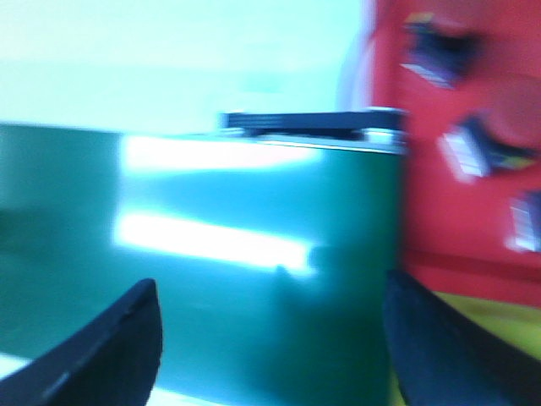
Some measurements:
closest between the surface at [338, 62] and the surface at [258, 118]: The surface at [258, 118].
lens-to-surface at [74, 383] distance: 3 in.
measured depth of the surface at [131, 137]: 10 in.
